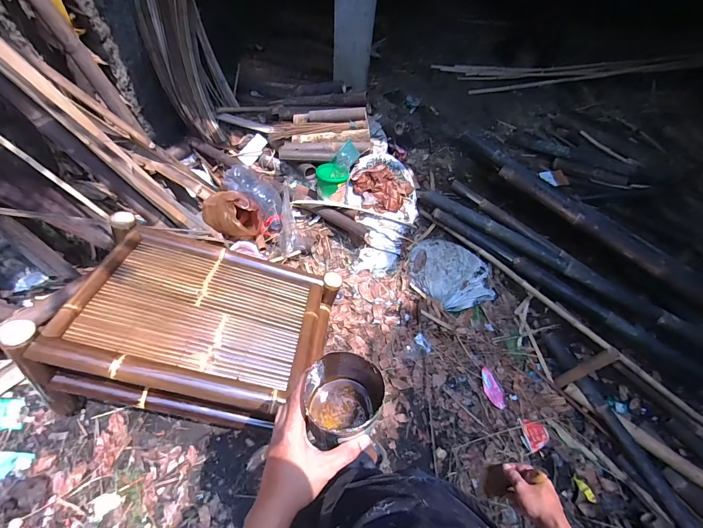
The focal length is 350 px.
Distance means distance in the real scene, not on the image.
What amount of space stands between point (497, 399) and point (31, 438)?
74.74 inches

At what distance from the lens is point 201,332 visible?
106.4 centimetres

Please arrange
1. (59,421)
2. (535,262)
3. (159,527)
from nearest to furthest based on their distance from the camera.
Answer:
(159,527) → (59,421) → (535,262)

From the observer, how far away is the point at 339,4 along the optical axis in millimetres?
1878

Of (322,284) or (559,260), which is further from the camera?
(559,260)

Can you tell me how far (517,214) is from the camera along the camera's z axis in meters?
2.486

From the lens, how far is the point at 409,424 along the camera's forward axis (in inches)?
58.66

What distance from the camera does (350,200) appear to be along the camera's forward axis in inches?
74.09

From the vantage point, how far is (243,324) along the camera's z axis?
3.731 ft

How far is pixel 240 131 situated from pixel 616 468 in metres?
2.791

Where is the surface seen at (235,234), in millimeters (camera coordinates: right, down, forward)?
(-576, -150, 1726)

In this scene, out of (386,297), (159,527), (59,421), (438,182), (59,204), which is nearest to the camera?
(159,527)

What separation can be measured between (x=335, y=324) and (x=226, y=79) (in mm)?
1868

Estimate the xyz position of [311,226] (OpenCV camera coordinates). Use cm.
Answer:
(-22.4, -20.9, 191.4)

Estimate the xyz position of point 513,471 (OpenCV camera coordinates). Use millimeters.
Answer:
(304, 390, 650)

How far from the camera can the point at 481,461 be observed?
1478 millimetres

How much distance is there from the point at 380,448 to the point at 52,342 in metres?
1.126

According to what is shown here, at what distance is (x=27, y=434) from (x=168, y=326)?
0.718 metres

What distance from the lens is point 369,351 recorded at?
5.413 ft

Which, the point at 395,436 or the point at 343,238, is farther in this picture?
the point at 343,238

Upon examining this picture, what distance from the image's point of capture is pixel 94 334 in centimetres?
98.7

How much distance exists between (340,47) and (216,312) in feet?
5.718

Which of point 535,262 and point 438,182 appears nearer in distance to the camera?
point 535,262
